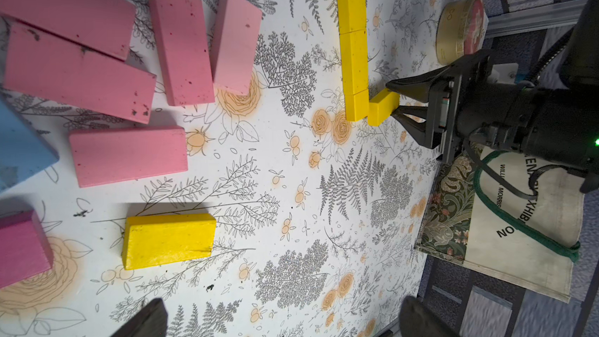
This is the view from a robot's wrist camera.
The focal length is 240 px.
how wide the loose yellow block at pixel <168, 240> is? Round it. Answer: around 3 centimetres
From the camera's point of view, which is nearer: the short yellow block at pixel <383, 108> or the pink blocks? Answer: the pink blocks
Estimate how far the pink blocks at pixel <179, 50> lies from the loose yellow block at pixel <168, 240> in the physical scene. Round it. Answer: around 12 centimetres
